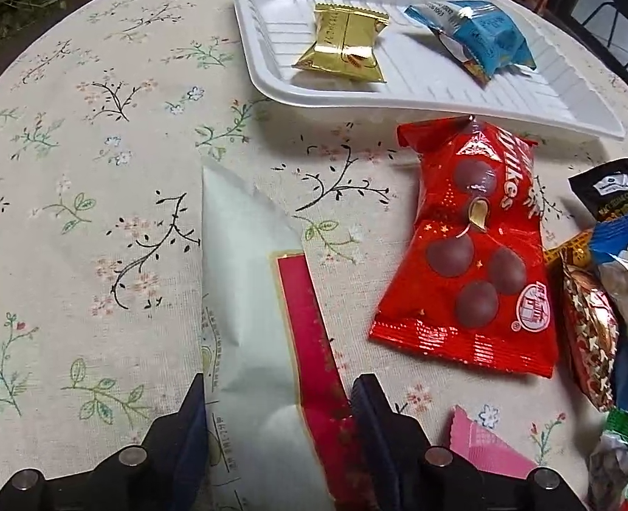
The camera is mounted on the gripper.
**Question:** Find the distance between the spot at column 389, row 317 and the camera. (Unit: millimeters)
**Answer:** 131 millimeters.

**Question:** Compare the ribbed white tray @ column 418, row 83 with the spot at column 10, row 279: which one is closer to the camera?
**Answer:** The spot at column 10, row 279.

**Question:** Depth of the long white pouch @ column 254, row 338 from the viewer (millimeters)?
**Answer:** 101 millimeters.

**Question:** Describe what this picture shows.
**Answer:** A gripper's two dark fingers are around a long pale packet on a floral tablecloth, with assorted wrapped snacks nearby and a white tray holding two more.

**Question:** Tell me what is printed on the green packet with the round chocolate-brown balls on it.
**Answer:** The packet with the round brown balls is red, not green, and it also shows some white lettering.

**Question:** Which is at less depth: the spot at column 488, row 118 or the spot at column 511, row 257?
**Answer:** The spot at column 511, row 257.

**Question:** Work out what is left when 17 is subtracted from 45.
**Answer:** Subtracting 17 from 45 leaves 28.

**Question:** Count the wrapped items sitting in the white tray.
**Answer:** Two wrapped items

